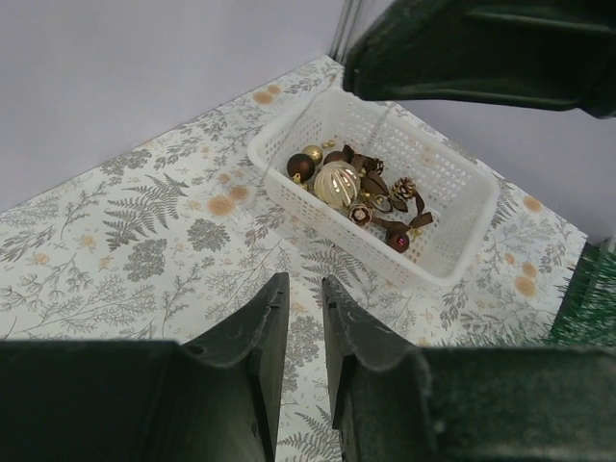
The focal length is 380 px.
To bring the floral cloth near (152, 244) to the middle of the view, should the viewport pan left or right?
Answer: left
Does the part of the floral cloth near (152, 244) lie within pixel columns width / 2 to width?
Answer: no
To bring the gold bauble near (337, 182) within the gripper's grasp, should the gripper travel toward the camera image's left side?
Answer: no
